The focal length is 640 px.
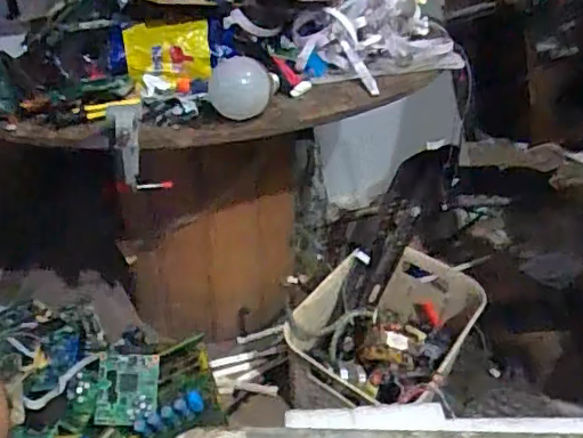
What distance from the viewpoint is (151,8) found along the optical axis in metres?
0.723

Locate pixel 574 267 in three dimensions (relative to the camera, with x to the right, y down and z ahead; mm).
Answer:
(515, 86, 1221)

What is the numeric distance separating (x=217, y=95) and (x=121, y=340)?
501 millimetres

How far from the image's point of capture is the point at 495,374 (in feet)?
3.252

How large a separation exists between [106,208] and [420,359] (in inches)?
25.53

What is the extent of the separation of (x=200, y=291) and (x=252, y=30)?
41.8 cm

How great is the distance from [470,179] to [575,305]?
41.2cm

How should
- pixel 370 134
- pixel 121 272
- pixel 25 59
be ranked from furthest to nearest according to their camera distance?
pixel 370 134 → pixel 121 272 → pixel 25 59

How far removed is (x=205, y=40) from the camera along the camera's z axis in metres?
0.728

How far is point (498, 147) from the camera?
1859 mm

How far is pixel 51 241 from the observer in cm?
127.2

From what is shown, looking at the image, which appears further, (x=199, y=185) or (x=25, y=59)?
(x=199, y=185)

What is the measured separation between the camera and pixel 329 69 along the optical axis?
78.4 centimetres

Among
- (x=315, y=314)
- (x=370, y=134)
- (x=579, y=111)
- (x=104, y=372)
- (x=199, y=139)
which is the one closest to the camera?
(x=199, y=139)

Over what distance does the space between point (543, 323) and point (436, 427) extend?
65.1cm

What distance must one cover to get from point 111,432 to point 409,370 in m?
0.406

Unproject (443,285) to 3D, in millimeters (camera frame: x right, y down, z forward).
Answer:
(230, 100, 1008)

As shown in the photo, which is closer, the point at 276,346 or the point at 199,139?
the point at 199,139

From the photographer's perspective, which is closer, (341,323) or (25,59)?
(25,59)

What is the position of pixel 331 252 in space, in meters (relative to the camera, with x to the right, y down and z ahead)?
(0.075, 0.063, 1.247)

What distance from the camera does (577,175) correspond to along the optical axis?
5.066ft

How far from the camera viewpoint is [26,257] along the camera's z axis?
4.225 feet

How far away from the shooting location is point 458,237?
1.287 metres
